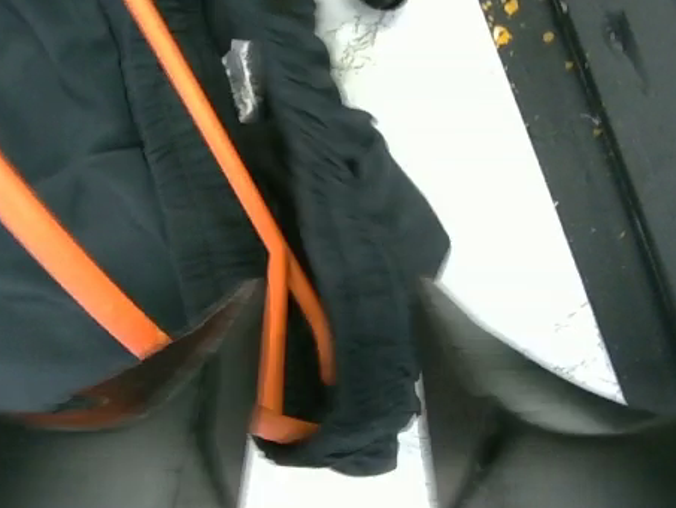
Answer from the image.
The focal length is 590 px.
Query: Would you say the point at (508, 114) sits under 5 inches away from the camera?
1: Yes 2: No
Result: 2: No
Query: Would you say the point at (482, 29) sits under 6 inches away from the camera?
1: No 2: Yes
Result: 1: No
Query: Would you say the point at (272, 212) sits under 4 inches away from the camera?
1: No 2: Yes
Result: 1: No
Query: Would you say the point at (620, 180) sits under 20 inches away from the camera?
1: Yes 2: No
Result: 1: Yes
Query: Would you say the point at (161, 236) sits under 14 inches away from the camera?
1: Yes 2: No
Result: 1: Yes
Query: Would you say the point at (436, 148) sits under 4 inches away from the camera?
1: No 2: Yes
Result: 1: No
